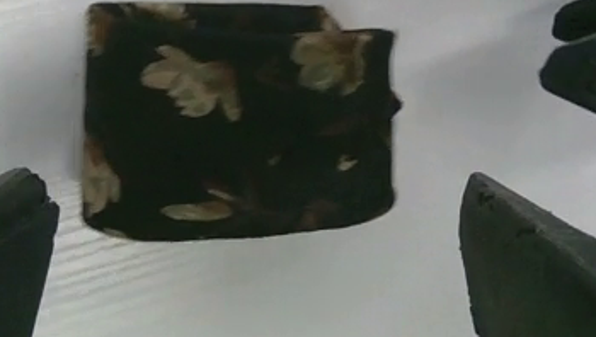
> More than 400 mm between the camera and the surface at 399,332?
no
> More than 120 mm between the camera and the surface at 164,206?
yes
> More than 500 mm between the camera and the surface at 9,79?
no
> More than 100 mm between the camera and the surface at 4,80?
yes
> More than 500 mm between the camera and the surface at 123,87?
no
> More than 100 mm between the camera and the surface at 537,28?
yes
